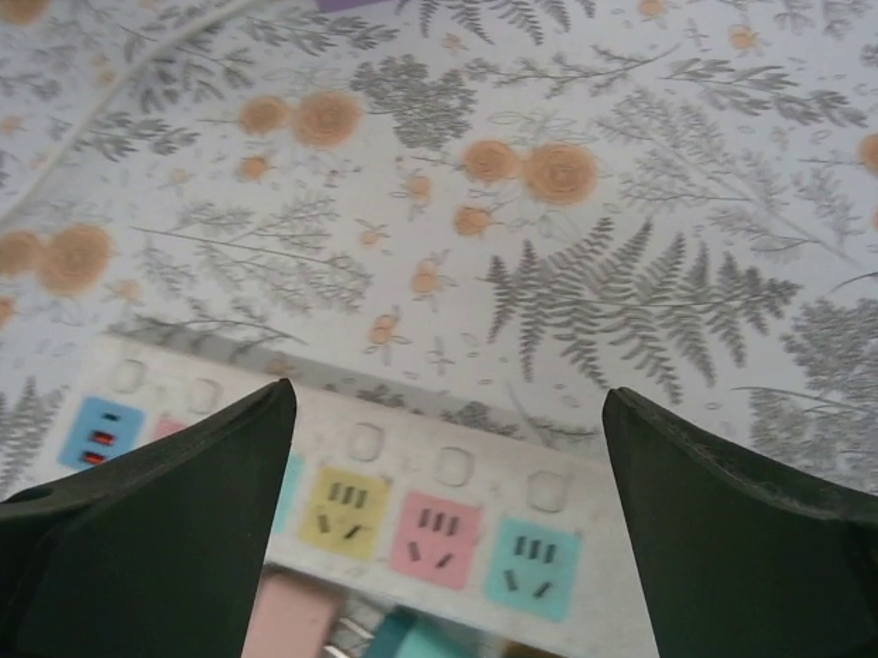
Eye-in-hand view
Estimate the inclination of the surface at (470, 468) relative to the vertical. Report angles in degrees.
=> Approximately 89°.
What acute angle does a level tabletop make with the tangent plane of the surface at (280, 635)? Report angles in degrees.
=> Approximately 3°.
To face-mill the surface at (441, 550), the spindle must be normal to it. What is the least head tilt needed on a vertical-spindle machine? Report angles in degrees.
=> Approximately 1°.
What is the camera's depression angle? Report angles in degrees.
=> Approximately 72°.
